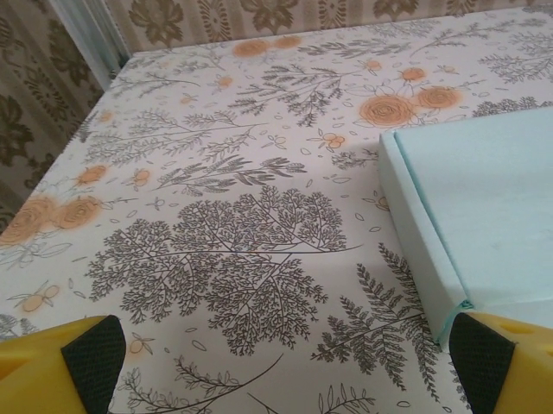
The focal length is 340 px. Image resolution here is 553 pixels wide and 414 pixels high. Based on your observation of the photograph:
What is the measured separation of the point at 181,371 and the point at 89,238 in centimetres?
11.6

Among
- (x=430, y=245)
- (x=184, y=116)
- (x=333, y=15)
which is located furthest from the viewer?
(x=333, y=15)

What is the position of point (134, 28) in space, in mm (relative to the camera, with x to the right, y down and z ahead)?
(-184, -226, 422)

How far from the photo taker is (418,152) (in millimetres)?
168

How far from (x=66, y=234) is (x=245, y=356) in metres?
0.156

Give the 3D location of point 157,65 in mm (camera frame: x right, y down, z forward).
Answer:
(-135, -157, 371)

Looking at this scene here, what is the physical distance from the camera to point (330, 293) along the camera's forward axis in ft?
0.565

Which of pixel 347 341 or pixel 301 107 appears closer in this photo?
pixel 347 341

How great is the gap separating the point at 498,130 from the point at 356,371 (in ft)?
0.448

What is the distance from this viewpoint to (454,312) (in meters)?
0.122

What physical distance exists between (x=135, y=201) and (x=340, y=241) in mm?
146

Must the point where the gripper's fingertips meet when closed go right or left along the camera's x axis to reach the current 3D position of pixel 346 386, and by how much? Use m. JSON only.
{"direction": "right", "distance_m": 0.027}

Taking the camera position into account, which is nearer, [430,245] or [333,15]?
[430,245]

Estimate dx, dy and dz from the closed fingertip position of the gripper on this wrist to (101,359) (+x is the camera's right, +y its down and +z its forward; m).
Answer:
(-0.046, 0.004, -0.010)

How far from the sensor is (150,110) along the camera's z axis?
313mm

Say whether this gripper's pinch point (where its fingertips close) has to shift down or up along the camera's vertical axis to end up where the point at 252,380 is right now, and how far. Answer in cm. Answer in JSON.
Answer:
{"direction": "down", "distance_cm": 4.4}

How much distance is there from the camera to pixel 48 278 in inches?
8.10

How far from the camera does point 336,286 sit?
0.174 metres

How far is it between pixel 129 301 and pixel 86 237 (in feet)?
0.214

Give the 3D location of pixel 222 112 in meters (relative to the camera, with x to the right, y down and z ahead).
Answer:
(-0.049, -0.083, 0.292)

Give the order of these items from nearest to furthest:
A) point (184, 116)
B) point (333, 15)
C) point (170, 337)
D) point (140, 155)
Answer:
1. point (170, 337)
2. point (140, 155)
3. point (184, 116)
4. point (333, 15)

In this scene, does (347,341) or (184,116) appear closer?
(347,341)

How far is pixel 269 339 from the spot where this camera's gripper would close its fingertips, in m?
0.075

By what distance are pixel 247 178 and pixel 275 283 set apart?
85mm

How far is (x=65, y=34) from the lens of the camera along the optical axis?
38.5cm

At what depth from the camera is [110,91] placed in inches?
13.72

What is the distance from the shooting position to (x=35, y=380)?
63mm
